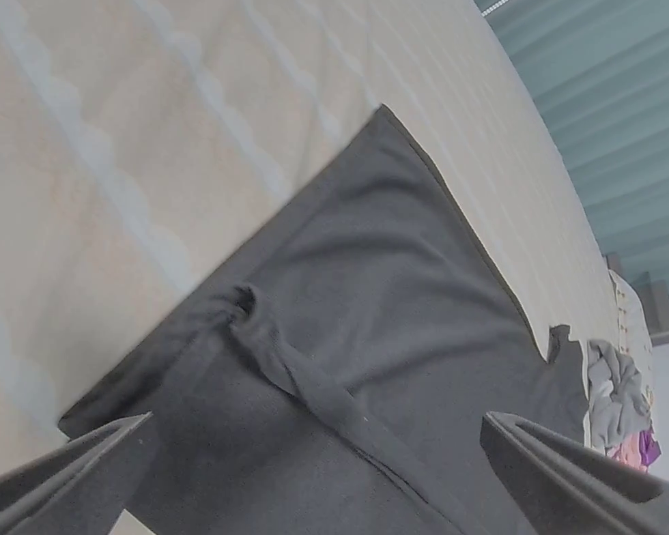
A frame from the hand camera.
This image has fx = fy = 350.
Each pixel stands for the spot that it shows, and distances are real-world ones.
The distance separating point 82,127 and point 173,443 is roughly 13.8 cm.
The vector from point 579,85 to point 454,9 has a length of 94.3 cm.
From where the picture was taken, point 173,443 is about 12.5 cm away.
With point 454,9 set to zero depth, point 579,85 sits at 52.9 cm.
Point 454,532 is at a depth of 22.8 cm.
